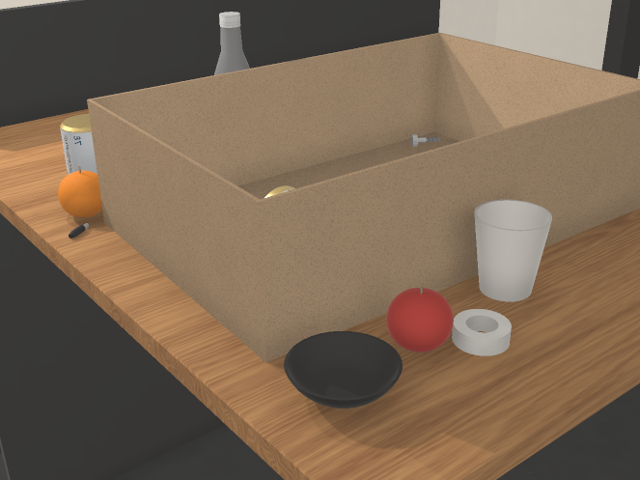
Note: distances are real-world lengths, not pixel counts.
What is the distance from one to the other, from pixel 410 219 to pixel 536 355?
0.183 m

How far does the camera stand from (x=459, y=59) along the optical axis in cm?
128.7

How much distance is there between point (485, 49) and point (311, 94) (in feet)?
0.915

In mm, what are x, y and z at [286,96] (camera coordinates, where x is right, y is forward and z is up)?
(-49, 1169, 209)

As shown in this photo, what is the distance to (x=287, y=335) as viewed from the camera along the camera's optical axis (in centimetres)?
78.6

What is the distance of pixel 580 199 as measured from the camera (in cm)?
100.4

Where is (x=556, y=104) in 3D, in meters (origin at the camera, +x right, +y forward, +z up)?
(0.338, 1.156, 0.193)

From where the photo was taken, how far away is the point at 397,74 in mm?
1283

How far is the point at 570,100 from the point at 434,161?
40.7 centimetres

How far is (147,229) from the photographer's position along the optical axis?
94.8cm

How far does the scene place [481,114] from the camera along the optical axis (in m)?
1.280

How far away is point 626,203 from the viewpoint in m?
1.070

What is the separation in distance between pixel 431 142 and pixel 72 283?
79.9 centimetres

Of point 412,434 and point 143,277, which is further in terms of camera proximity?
point 143,277

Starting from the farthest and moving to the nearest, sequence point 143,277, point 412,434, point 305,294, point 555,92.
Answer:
point 555,92 → point 143,277 → point 305,294 → point 412,434

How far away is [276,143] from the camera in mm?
1189

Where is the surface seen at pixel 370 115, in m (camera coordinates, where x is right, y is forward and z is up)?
(0.080, 1.279, 0.198)

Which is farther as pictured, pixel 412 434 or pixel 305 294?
pixel 305 294

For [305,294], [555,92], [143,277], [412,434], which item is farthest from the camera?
[555,92]

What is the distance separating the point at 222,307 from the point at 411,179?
23.4 centimetres

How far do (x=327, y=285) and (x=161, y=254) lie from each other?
237 mm

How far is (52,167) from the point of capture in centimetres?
126.0
